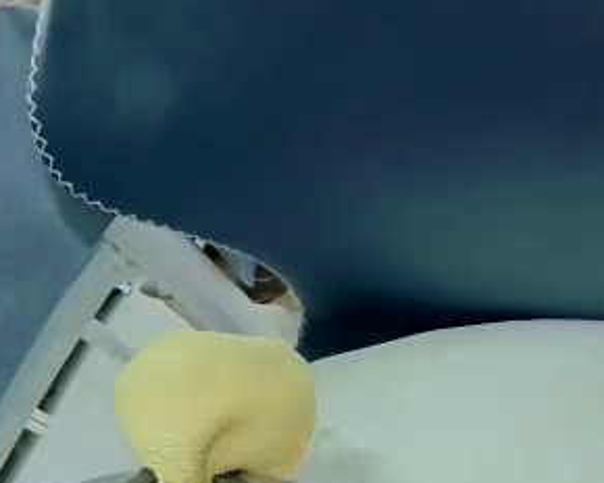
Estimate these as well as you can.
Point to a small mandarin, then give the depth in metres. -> I can't spot any small mandarin.
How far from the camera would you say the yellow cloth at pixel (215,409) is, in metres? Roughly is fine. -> It's roughly 0.09 m from the lens.
